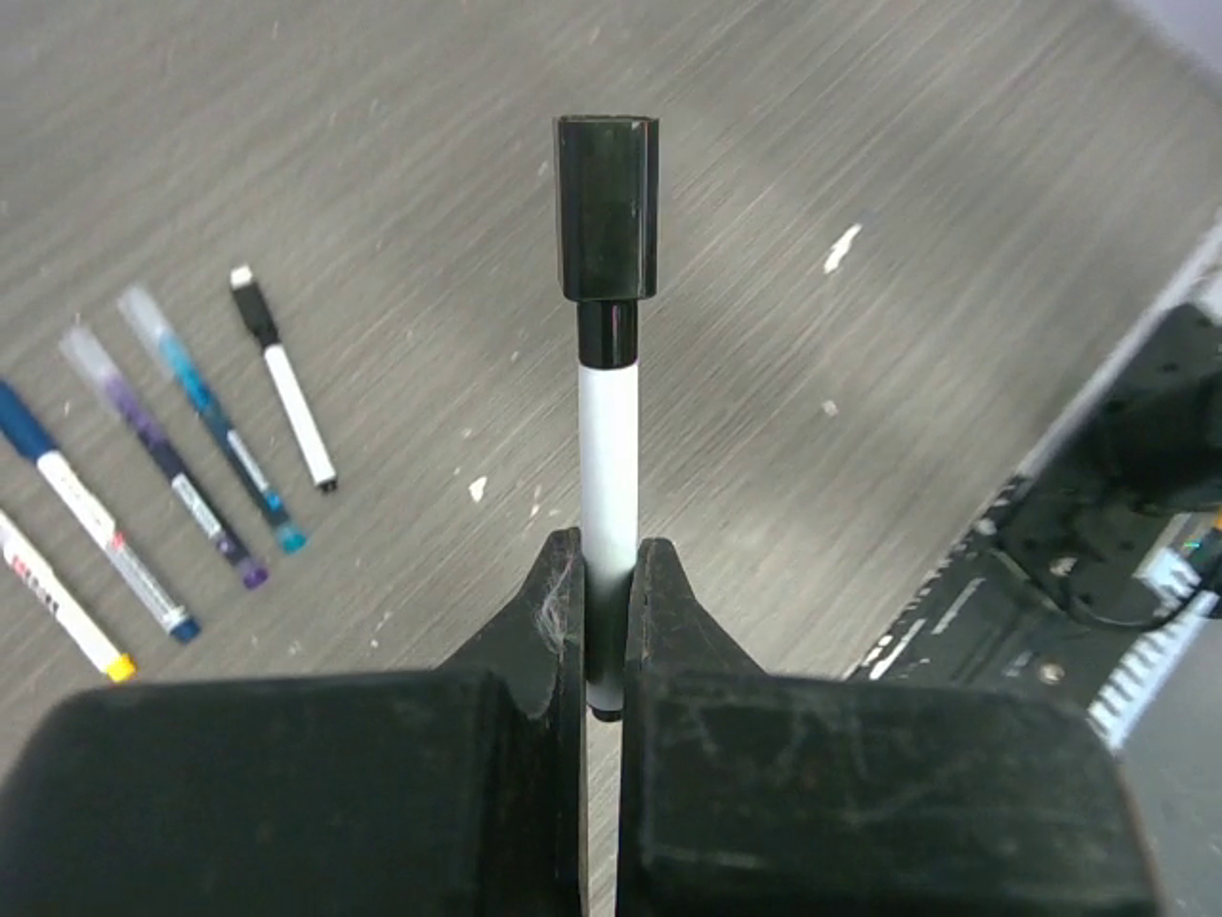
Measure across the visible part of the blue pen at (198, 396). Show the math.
Physical span ≈ 14.2 cm
Opposite edges: (126, 290), (300, 546)
Apparent span = √((300 - 126)² + (546 - 290)²) = 310 px
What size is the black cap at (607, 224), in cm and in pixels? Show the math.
Physical span ≈ 2.3 cm
Opposite edges: (607, 117), (607, 300)
Apparent span = 300 - 117 = 183 px
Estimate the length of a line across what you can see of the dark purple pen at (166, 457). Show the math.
Physical span ≈ 14.1 cm
Opposite edges: (69, 333), (263, 579)
Apparent span = √((263 - 69)² + (579 - 333)²) = 313 px
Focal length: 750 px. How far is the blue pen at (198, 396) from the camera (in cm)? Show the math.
Depth = focal length × physical span / apparent span = 750 × 14.2 / 310 = 34.4 cm
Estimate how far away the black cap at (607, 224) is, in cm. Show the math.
Depth = focal length × physical span / apparent span = 750 × 2.3 / 183 = 9.4 cm
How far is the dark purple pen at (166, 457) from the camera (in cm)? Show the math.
Depth = focal length × physical span / apparent span = 750 × 14.1 / 313 = 33.8 cm
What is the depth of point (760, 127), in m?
0.41
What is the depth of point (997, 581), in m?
0.39
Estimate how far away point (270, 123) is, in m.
0.37
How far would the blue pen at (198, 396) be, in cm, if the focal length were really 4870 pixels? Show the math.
Depth = focal length × physical span / apparent span = 4870 × 14.2 / 310 = 223.1 cm
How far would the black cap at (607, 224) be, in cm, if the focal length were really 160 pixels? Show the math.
Depth = focal length × physical span / apparent span = 160 × 2.3 / 183 = 2.0 cm
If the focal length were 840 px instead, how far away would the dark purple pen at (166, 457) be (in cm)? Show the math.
Depth = focal length × physical span / apparent span = 840 × 14.1 / 313 = 37.8 cm
